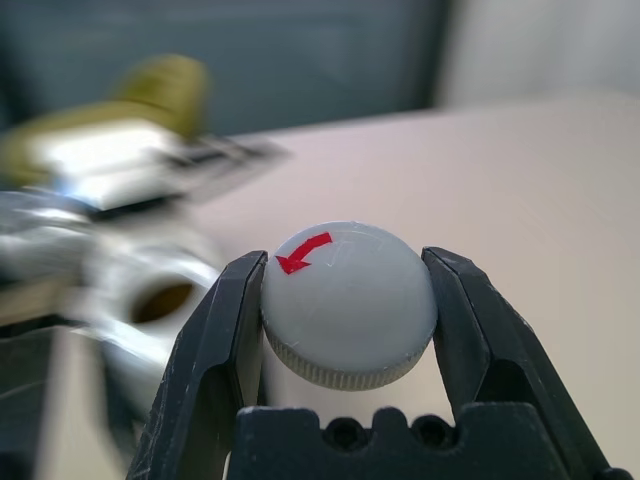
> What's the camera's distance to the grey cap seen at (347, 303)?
0.11 meters.
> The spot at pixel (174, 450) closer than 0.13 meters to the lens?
Yep.
